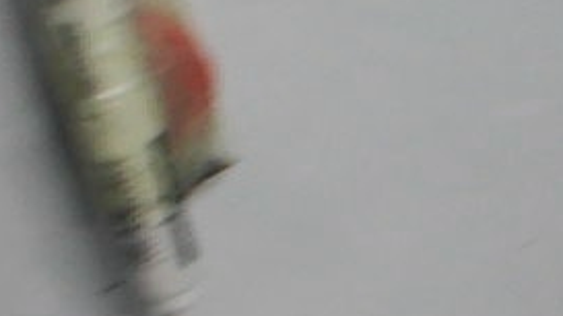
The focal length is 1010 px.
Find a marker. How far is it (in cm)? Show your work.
Location: (89, 38)
Endpoints: (67, 126), (159, 95)
Span in the image = √((159 − 67)² + (126 − 95)²) = 97 px
True span ≈ 1.7 cm
Distance = focal length × true span ÷ span in the image = 1010 × 1.7 ÷ 97 = 17.7 cm
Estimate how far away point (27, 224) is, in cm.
21.4
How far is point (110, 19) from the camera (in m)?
0.172
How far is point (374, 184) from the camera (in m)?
0.222
